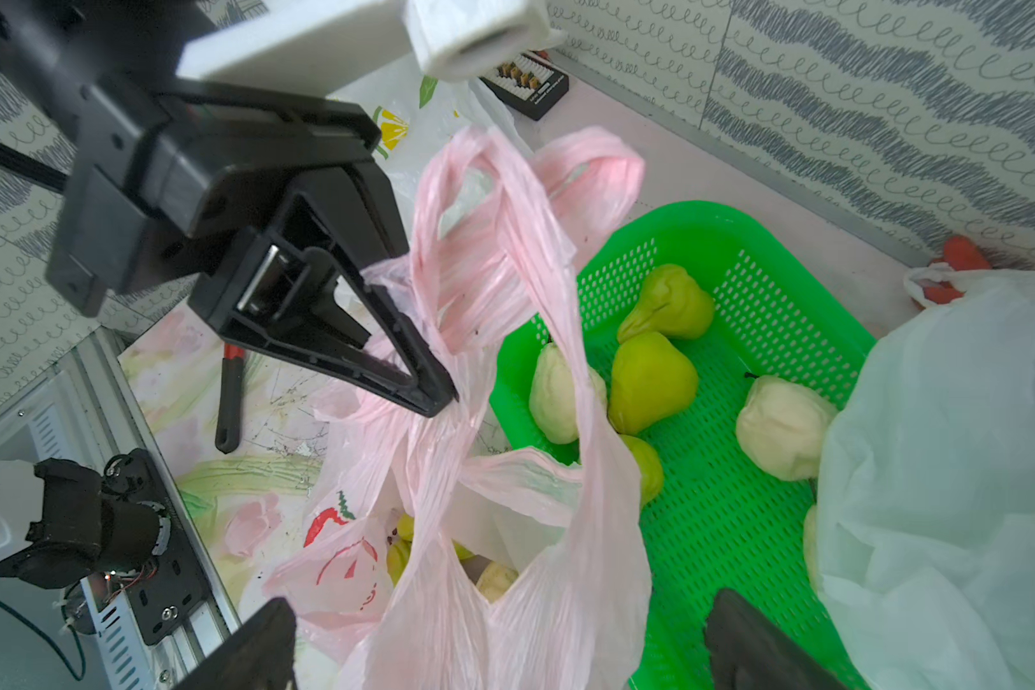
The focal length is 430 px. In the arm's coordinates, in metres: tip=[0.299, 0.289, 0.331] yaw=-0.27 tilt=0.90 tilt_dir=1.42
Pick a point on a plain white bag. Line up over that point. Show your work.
Plain white bag: at (981, 496)
Spot straight below the gripper: (547, 592)
Error right in the image ≈ 0.258 m
Error up in the image ≈ 0.053 m
Image right, in the arm's axes = (cos(yaw), sin(yaw)) = (cos(-0.27), sin(-0.27)) = (0.964, -0.267)
Image up, in the arm's axes = (-sin(yaw), cos(yaw)) = (0.267, 0.964)
Move = error right * image right + error up * image up = 0.258 * (0.964, -0.267) + 0.053 * (0.267, 0.964) = (0.263, -0.018) m
New position = tip + move = (0.299, 0.289) + (0.263, -0.018) = (0.562, 0.271) m
Length of the move = sqrt(0.263^2 + (-0.018)^2) = 0.264 m
Already lined up (within 0.02 m)? 0.264 >= 0.02, so no
